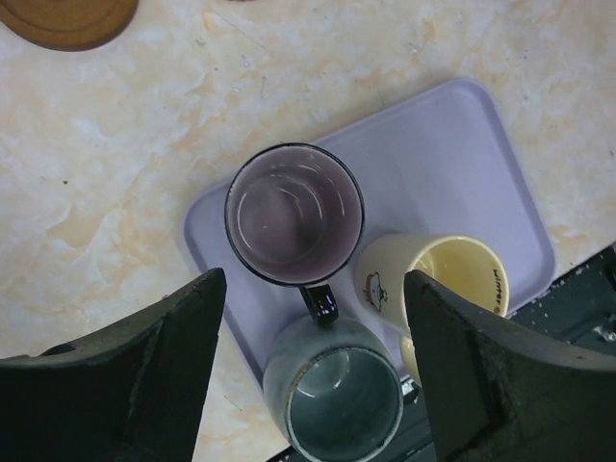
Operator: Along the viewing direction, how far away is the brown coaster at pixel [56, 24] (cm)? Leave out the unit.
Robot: 27.4
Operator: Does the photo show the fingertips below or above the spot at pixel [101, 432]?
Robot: above
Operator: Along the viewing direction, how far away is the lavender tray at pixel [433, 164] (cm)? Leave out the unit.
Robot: 34.6
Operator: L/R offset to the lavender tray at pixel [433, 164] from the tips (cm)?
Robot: right: 10.8
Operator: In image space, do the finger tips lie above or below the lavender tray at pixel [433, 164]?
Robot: below
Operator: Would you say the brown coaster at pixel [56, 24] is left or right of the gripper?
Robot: left
